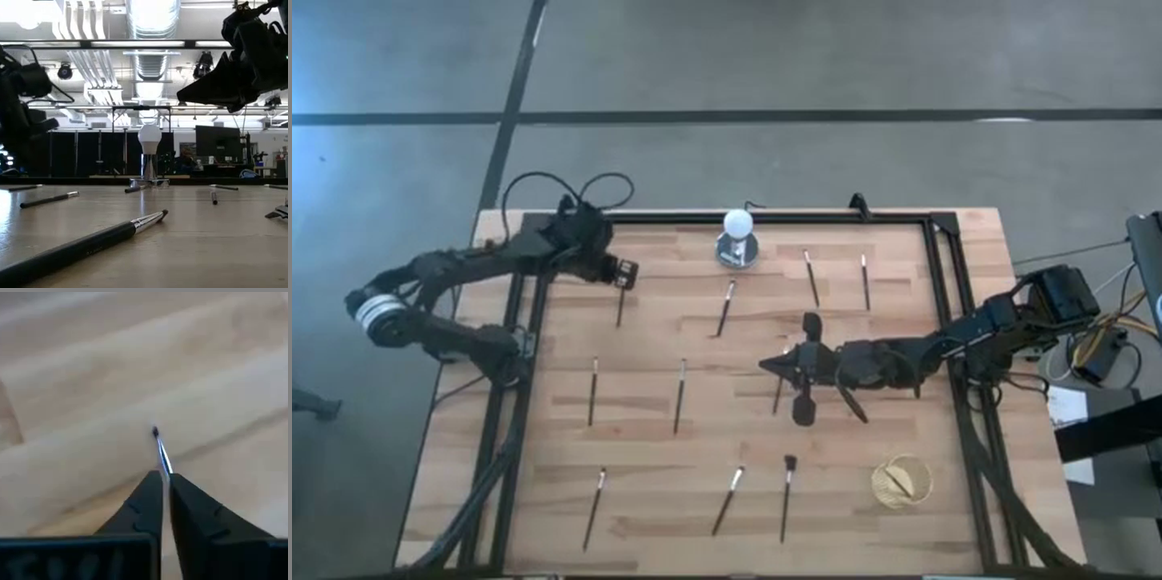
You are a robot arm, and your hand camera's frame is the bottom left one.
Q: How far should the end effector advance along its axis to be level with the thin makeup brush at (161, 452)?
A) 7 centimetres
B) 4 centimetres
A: B
